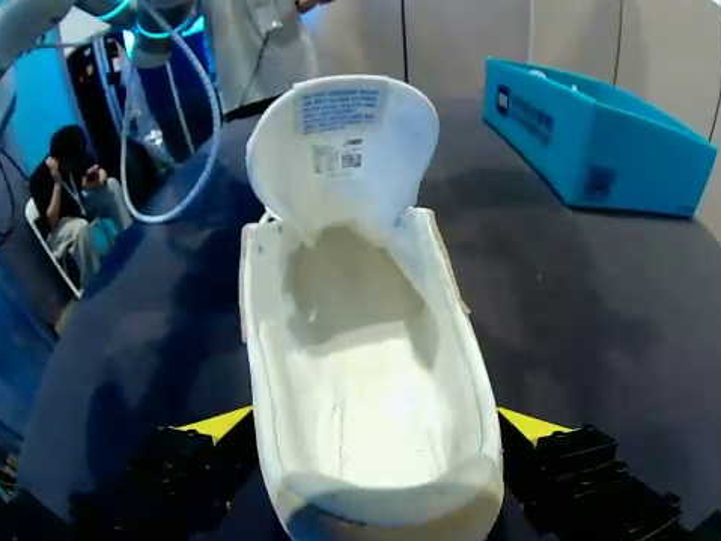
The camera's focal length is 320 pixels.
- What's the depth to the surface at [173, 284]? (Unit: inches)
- That's 12 in.
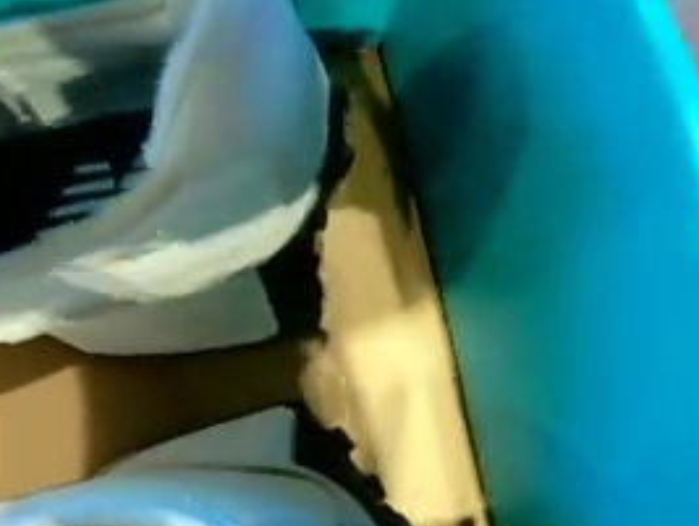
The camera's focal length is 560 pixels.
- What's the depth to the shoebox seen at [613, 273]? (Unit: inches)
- That's 4 in.
